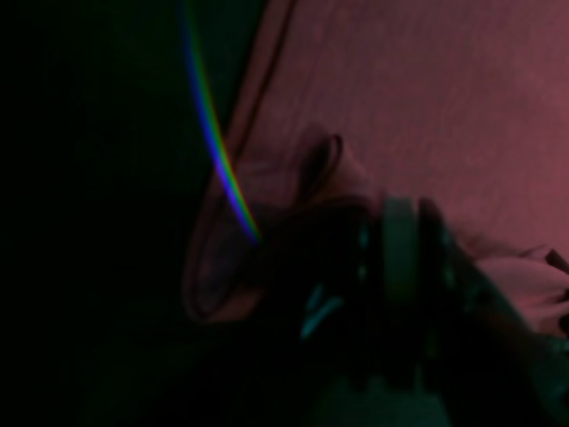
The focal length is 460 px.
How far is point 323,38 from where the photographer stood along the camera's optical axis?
17.2 cm

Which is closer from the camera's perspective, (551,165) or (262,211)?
(262,211)

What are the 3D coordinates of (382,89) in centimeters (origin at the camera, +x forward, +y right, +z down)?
(19.3, 4.2, -5.2)

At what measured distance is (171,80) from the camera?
146 millimetres

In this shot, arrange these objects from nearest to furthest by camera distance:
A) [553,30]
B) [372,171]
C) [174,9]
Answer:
[174,9]
[372,171]
[553,30]

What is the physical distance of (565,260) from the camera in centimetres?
32.6

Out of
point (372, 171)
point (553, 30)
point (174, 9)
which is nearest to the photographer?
point (174, 9)

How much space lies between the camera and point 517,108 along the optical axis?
10.14 inches

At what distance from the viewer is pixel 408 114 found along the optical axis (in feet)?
0.669

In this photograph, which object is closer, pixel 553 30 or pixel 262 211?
pixel 262 211

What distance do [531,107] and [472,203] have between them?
8.1 cm

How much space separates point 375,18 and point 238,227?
0.099 m

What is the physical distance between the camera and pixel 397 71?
19.5 centimetres

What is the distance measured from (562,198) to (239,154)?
0.284 metres

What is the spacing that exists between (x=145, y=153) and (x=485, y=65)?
17.9 centimetres

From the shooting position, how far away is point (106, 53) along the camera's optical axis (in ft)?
0.448

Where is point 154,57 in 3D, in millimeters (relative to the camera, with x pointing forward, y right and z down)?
(143, -35, -43)

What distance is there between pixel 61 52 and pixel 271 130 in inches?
2.44

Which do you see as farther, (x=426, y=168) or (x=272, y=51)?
(x=426, y=168)

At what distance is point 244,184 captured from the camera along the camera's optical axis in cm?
16.5

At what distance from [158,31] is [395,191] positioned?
0.115 m

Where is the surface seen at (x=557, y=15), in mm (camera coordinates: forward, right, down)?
(265, 169, -125)

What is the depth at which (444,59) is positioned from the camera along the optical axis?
0.212 m
